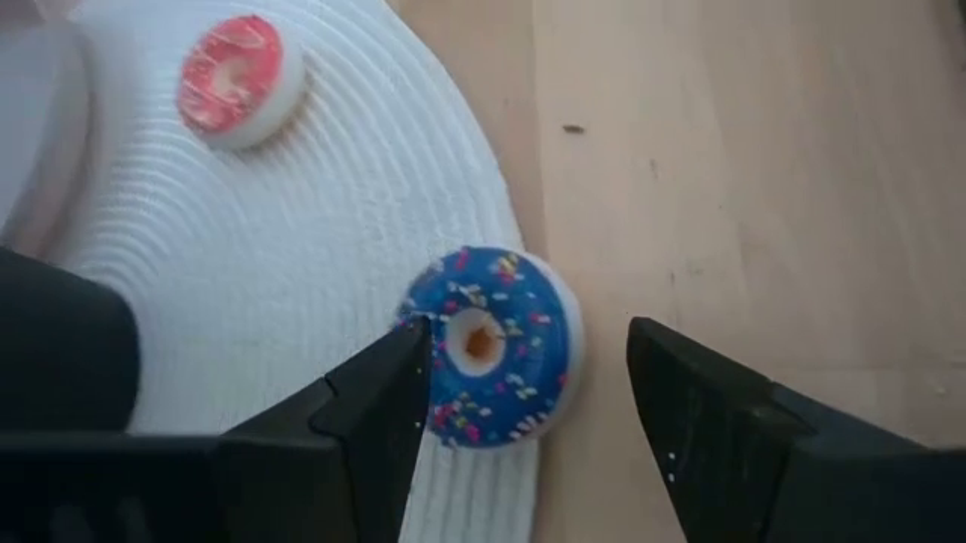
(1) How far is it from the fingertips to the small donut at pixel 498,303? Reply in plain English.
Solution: It's 13 mm.
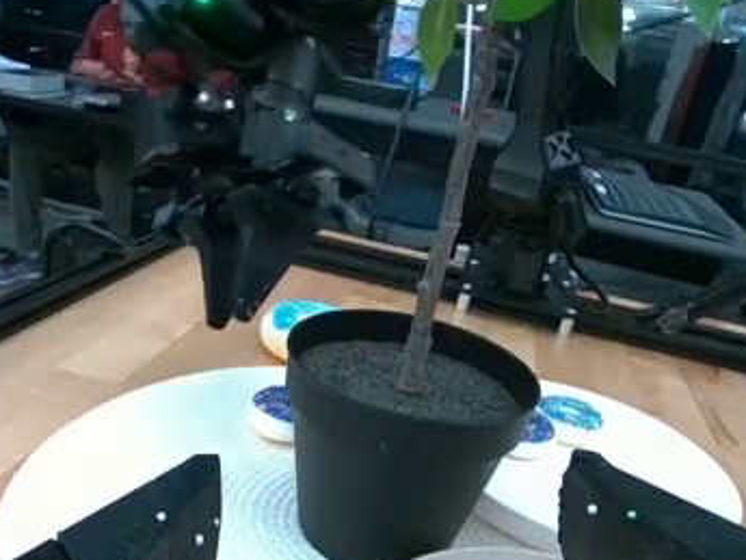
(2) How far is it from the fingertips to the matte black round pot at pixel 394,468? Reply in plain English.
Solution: It's 194 mm.
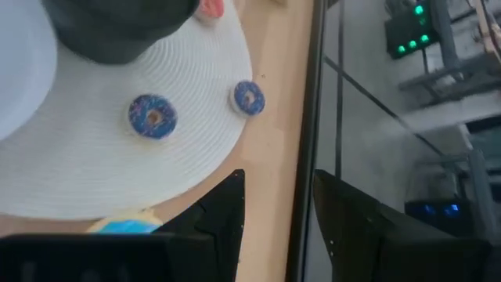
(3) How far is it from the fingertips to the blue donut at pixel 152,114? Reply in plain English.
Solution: It's 178 mm.
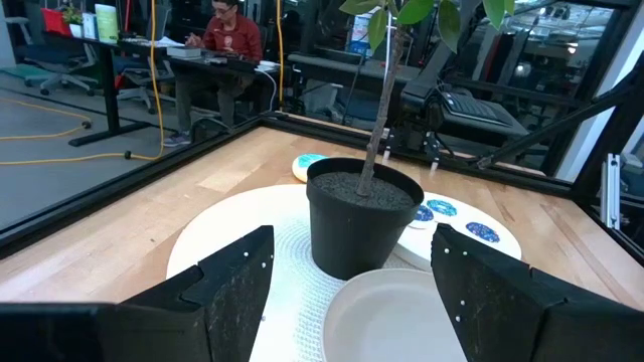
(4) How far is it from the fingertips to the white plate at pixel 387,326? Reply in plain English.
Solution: It's 218 mm.
